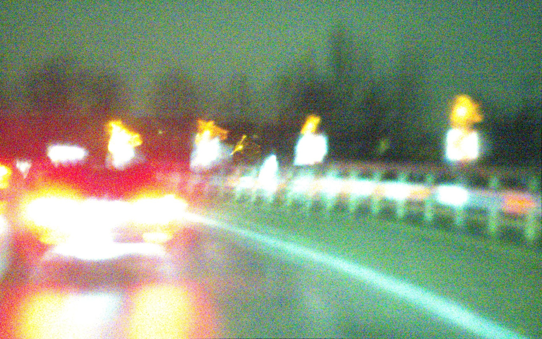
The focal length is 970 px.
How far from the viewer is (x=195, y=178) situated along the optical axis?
107ft

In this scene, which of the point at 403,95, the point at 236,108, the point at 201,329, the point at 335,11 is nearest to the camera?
the point at 201,329

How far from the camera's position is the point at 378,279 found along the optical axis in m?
12.8

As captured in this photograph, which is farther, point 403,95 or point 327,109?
point 327,109

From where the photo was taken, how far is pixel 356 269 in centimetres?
1353

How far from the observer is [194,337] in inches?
338

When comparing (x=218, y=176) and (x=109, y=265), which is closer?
(x=109, y=265)

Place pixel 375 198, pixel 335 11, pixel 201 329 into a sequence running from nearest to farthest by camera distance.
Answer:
pixel 201 329
pixel 375 198
pixel 335 11

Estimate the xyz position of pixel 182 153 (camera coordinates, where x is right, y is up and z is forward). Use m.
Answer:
(-2.91, 0.43, 32.65)

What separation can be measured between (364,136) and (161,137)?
1593cm

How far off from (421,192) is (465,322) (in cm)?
959

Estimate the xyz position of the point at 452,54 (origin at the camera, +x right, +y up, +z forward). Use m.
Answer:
(3.32, 2.00, 17.49)

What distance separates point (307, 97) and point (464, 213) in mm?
8782

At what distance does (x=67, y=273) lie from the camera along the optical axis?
10.5 meters

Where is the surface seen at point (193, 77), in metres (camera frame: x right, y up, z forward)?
(-2.55, 2.98, 32.64)

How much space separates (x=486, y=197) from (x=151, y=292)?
8.67 meters

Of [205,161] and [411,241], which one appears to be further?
[205,161]

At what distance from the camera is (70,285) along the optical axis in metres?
10.5

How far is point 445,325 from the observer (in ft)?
29.8

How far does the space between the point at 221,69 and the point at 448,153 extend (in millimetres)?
15867

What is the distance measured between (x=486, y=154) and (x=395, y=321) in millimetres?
8947

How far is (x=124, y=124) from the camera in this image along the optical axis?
39682 mm

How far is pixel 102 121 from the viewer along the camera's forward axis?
155 ft
